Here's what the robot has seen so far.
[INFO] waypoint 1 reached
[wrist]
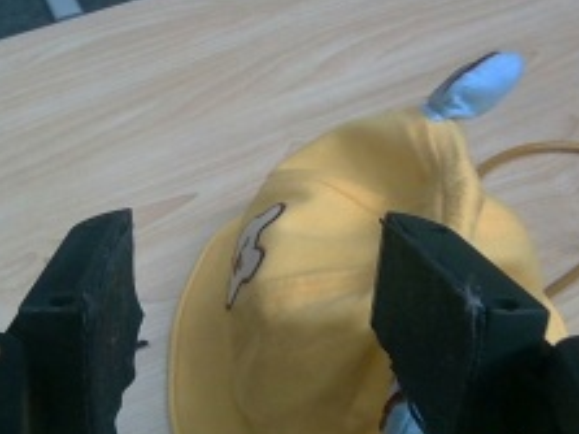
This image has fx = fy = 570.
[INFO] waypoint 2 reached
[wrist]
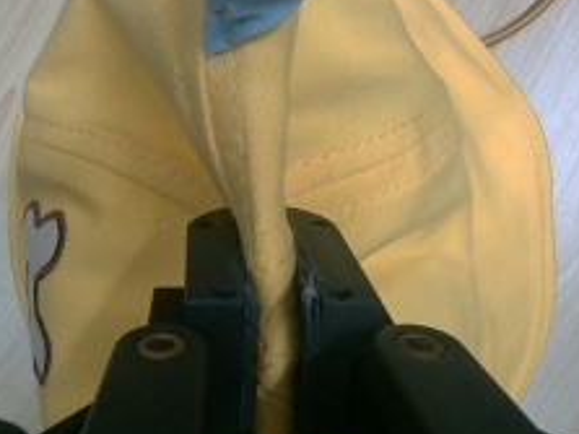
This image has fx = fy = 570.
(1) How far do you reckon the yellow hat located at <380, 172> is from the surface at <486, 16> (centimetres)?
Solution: 18.6 cm
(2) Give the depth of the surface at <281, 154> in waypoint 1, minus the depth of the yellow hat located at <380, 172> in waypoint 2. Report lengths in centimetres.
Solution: 21.1 cm
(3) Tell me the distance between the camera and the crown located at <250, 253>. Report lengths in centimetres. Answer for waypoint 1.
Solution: 21.3 cm
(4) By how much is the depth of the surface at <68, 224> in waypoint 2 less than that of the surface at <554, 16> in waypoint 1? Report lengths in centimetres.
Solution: 32.9 cm
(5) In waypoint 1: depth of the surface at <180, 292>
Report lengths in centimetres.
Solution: 29.4 cm
